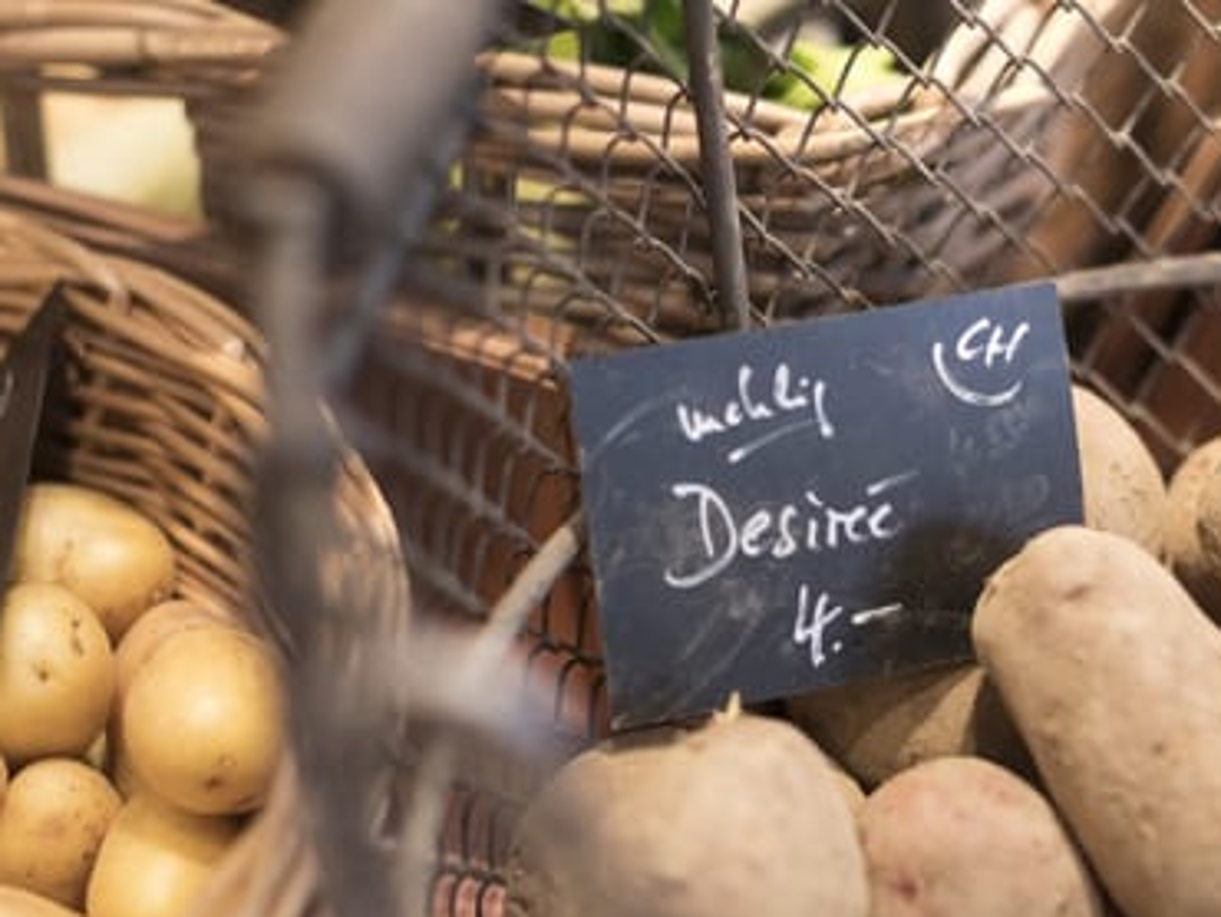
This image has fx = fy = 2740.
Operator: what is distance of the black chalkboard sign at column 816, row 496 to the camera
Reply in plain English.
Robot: The camera is separated from the black chalkboard sign at column 816, row 496 by 66.6 cm.
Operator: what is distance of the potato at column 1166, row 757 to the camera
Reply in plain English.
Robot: The camera is separated from the potato at column 1166, row 757 by 60.9 cm.
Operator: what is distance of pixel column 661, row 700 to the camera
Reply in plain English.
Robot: The camera is separated from pixel column 661, row 700 by 65.6 cm.
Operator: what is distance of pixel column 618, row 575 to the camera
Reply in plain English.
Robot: The camera is separated from pixel column 618, row 575 by 65.0 cm.
